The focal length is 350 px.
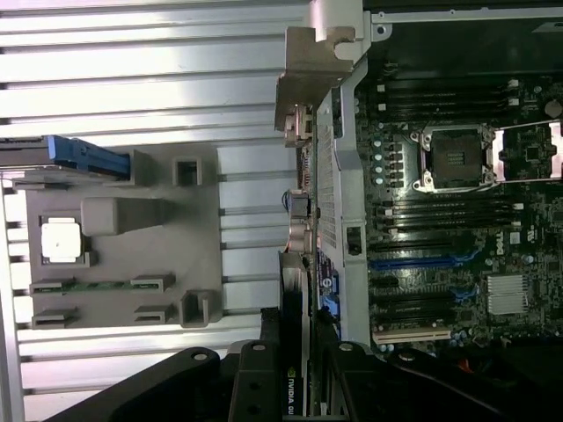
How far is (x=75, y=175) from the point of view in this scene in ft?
0.971

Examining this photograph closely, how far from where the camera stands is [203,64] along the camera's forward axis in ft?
1.307

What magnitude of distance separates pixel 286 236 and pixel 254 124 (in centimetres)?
13.6

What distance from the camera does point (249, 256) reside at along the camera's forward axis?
409mm

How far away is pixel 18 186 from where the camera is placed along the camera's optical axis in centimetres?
35.5

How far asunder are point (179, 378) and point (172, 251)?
0.329m

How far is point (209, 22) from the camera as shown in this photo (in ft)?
1.301

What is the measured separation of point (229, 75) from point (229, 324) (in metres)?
0.293

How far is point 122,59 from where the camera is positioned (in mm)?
396

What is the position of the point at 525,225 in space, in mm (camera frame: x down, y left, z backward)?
(12, -283, -396)

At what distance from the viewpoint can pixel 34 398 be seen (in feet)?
1.343

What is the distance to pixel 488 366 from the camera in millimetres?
369

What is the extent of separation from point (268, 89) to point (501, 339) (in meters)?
0.400

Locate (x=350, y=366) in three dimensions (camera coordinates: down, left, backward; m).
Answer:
(0.042, -0.019, -0.095)

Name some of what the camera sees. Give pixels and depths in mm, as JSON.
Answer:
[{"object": "gpu", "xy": [295, 352], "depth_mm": 137}, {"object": "motherboard", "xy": [440, 221], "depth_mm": 392}]
